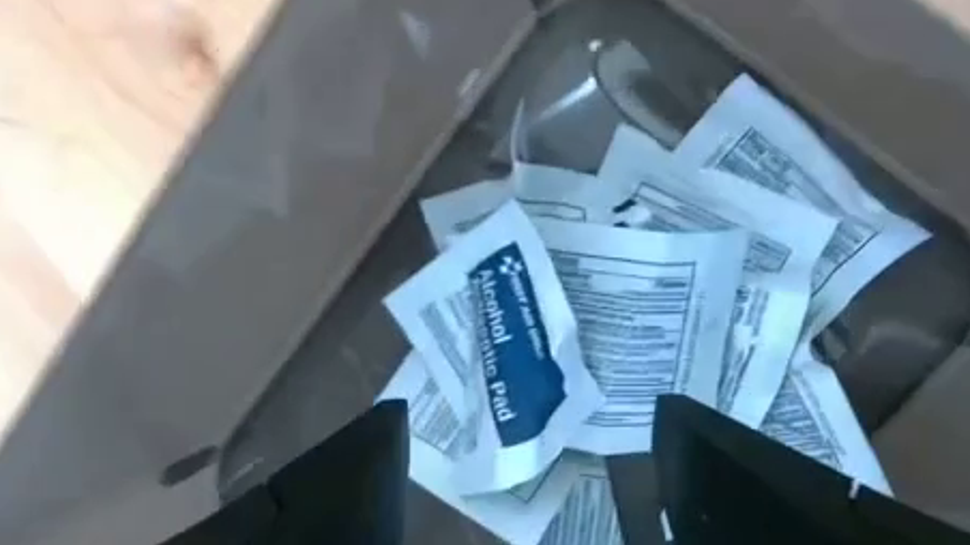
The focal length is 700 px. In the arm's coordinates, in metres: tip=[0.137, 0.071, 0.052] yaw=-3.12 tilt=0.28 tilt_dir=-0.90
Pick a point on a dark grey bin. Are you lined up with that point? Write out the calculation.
Dark grey bin: pixel (202, 280)
Where the gripper would land: (548, 353)
Gap right in the picture: about -0.092 m
Gap up in the picture: about 0.013 m
Picture right, in the arm's axes = (cos(yaw), sin(yaw)) = (cos(-3.12), sin(-3.12)) = (-1.000, -0.022)
Picture up, in the arm's axes = (-sin(yaw), cos(yaw)) = (0.022, -1.000)
Move = gap right * picture right + gap up * picture up = -0.092 * (-1.000, -0.022) + 0.013 * (0.022, -1.000) = (0.092, -0.011) m
Goal = tip + move = (0.137, 0.071) + (0.092, -0.011) = (0.229, 0.060) m
Distance to move = sqrt(0.092^2 + (-0.011)^2) = 0.093 m
Lined up (within 0.02 m)? 0.093 >= 0.02, so no
